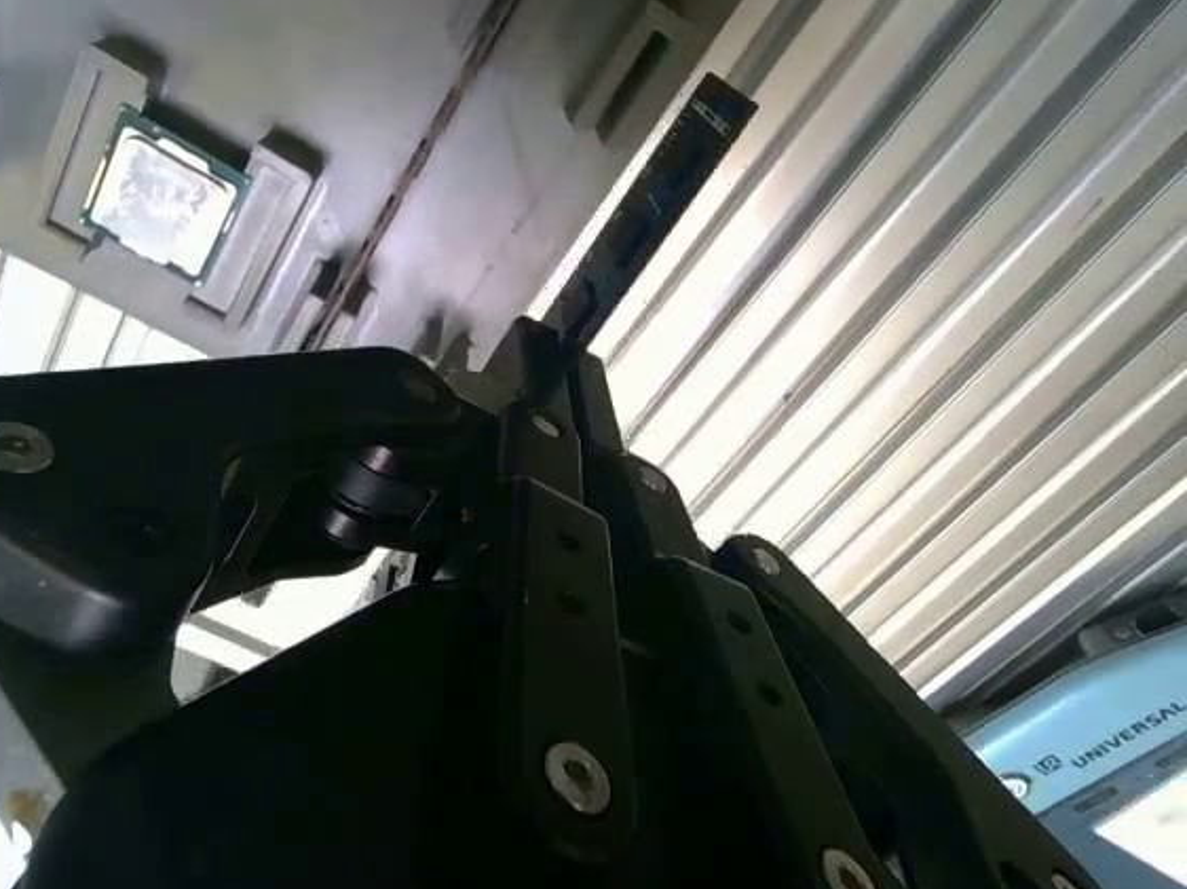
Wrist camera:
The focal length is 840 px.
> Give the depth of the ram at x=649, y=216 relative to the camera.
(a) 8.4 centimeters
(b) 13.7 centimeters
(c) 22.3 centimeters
b
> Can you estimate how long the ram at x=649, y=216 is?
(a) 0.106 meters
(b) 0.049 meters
b
